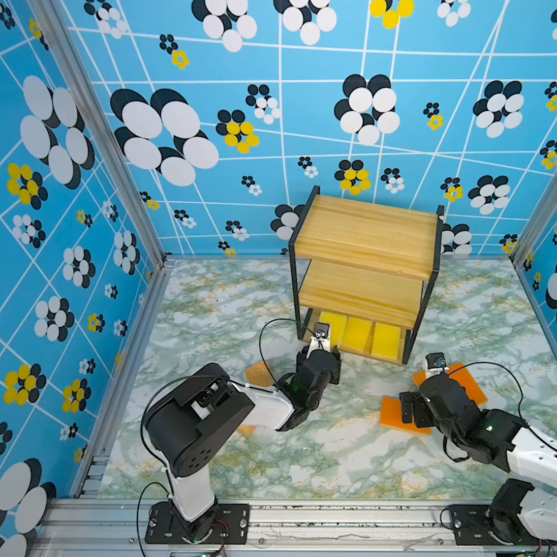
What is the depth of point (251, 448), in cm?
85.2
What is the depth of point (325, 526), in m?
0.767
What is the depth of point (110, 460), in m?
0.838
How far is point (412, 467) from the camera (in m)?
0.827
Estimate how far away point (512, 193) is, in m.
1.082
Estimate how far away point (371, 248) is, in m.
0.769
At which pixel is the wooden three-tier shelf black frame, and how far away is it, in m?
(350, 259), 0.752 m
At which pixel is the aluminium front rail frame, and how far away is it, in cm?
(286, 542), 73.8 cm
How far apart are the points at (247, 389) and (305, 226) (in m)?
0.396
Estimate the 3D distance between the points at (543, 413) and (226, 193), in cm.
101.2
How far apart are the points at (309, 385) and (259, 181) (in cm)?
62.3
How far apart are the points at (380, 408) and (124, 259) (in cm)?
81.6
